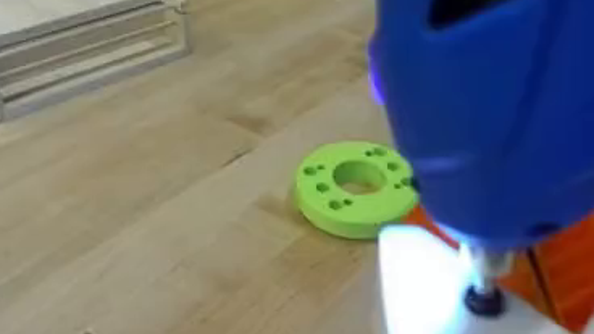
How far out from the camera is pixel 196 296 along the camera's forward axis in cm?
35.3

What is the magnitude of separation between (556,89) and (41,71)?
49.2cm

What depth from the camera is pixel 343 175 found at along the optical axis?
0.42m

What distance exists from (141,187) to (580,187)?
0.36m

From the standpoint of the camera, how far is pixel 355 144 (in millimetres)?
439

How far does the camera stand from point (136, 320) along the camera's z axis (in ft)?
1.12

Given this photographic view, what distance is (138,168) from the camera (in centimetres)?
44.4

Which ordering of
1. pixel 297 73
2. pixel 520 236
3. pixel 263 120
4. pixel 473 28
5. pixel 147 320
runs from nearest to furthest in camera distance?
pixel 473 28
pixel 520 236
pixel 147 320
pixel 263 120
pixel 297 73

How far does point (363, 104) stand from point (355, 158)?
0.347ft

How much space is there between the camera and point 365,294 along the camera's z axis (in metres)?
0.35

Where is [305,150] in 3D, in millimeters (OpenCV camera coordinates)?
(8, -13, 463)

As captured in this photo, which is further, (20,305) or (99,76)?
(99,76)

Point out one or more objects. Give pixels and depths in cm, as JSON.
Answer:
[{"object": "blue screwdriver", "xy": [531, 39], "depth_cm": 9.0}]

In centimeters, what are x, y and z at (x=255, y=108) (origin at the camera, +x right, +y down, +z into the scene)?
(-3.4, -5.0, 50.8)

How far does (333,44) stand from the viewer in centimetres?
60.2

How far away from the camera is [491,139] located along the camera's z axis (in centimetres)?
10.2

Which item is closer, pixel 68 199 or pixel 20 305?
pixel 20 305

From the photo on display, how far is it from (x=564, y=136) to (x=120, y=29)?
19.82 inches
